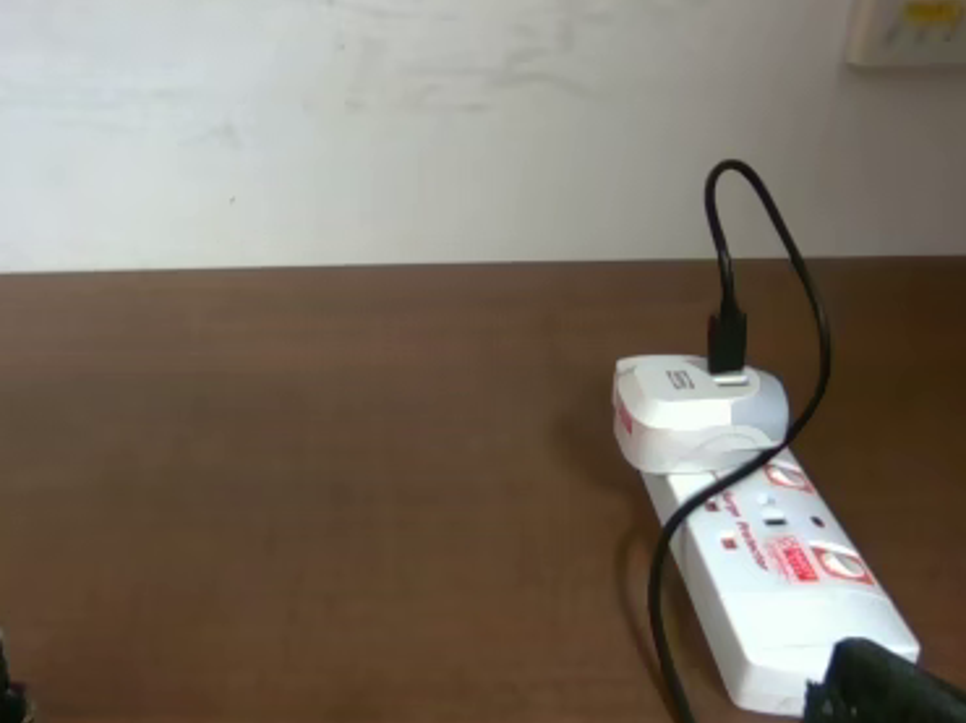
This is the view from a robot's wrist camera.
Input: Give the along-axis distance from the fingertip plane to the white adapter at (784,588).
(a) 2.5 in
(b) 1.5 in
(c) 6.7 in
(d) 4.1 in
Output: (c) 6.7 in
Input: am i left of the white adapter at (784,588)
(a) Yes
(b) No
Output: (a) Yes
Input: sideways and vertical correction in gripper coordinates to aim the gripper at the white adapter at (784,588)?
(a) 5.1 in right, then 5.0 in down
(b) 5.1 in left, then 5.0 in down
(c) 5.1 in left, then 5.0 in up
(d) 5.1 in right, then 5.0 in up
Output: (a) 5.1 in right, then 5.0 in down
